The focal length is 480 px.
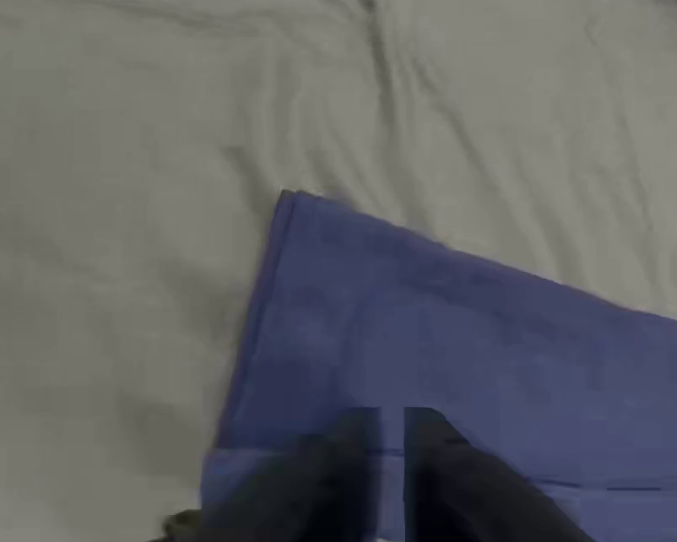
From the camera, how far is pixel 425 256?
0.822 ft

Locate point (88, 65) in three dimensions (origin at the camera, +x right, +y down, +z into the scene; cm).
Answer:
(-15.4, -11.7, 24.7)

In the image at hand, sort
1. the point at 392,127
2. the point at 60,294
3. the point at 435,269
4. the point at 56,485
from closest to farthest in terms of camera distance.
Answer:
the point at 56,485, the point at 60,294, the point at 435,269, the point at 392,127

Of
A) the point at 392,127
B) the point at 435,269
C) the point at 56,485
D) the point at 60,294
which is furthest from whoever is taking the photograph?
the point at 392,127

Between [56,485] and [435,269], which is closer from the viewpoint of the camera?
[56,485]

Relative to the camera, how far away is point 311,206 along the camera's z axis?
0.820 feet

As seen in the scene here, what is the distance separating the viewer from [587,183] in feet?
1.038

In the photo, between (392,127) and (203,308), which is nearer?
(203,308)

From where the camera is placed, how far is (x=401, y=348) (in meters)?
0.226

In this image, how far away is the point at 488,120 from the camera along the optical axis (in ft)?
1.025

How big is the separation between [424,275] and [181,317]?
0.122 metres

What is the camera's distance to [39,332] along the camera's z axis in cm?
19.7

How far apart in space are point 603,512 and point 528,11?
16.80 inches

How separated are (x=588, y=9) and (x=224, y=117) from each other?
442 millimetres

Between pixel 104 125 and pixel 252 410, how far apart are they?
16.9 cm

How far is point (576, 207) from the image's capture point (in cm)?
30.4

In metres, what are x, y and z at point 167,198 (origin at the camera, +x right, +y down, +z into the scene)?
(-0.088, -0.035, 0.235)

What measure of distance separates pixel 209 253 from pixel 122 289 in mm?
46

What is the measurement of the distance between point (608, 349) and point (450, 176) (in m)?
0.145

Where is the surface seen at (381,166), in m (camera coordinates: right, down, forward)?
(0.024, -0.061, 0.273)

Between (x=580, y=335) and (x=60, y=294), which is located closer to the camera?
(x=60, y=294)

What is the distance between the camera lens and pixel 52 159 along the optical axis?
0.223 metres

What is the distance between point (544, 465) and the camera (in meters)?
0.221
